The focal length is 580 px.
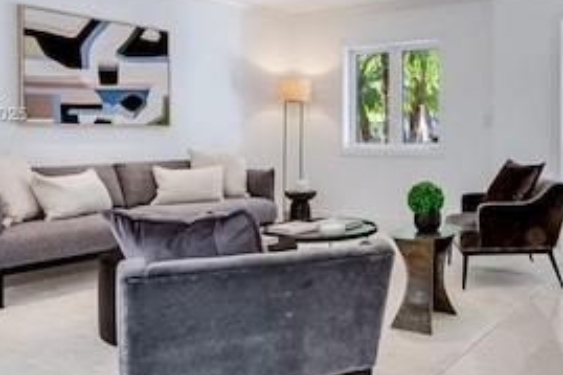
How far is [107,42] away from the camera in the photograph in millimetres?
5631

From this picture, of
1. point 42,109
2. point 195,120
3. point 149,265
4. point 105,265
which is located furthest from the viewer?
point 195,120

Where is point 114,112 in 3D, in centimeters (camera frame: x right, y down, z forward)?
(-143, -71, 573)

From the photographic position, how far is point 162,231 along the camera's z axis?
2.24m

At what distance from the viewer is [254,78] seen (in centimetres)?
695

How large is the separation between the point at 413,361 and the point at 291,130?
479 centimetres

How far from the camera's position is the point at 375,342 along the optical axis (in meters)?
2.06

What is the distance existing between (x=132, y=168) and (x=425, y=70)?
3156mm

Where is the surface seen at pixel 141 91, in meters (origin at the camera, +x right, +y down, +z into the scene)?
(-1.24, -0.93, 5.89)

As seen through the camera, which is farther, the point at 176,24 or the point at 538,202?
the point at 176,24

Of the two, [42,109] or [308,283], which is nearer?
[308,283]

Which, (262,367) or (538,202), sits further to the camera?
(538,202)

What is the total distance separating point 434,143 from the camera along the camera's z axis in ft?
20.7

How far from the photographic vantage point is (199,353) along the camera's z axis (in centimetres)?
192

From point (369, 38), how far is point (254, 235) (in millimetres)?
4847

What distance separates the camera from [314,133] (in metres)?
7.20

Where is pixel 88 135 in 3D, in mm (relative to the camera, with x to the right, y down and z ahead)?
(-1584, -493, 5612)

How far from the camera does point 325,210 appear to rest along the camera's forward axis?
712cm

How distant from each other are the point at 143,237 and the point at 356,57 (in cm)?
513

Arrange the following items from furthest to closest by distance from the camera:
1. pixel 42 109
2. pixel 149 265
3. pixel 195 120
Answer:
pixel 195 120 → pixel 42 109 → pixel 149 265

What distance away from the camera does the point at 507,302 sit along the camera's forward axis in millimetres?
3570

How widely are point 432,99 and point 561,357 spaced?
4.06 metres

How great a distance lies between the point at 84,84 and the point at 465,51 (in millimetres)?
3594
